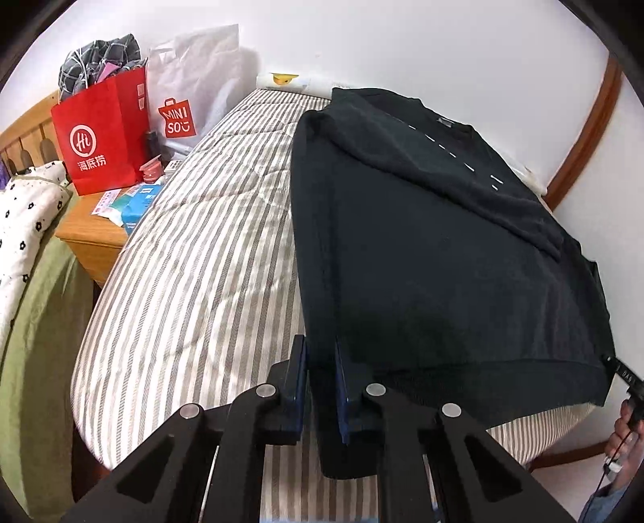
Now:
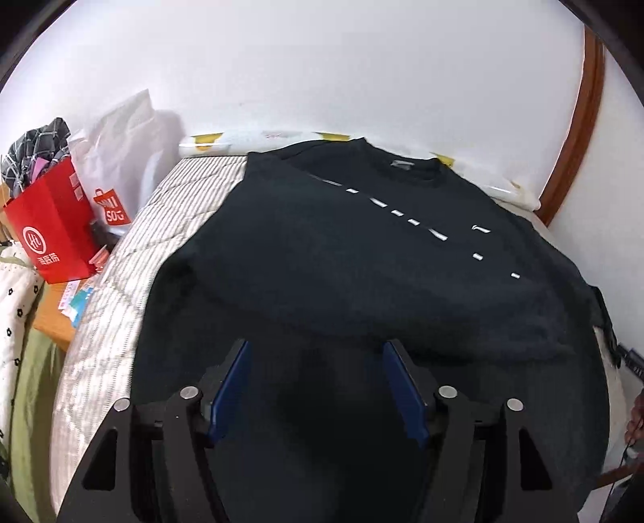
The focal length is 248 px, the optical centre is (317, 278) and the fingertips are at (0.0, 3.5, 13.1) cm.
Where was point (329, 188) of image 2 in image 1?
[401, 122]
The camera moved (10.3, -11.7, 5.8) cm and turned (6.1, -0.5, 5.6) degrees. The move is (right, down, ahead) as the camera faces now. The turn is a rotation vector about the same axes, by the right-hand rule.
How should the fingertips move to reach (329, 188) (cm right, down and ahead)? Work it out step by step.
Match in image 1: (401, 122)
Lens distortion: too large to triangulate
Depth ≈ 31.1 cm
Right of the camera ≈ 1.6 cm
Down from the camera ≈ -11.8 cm
From the fingertips = (right, down, depth) - fingertips = (1.6, -11.8, 31.1) - (0.0, 3.5, 13.1) = (1.6, -15.3, 18.0) cm
Would closing now pinch that exact spot? no
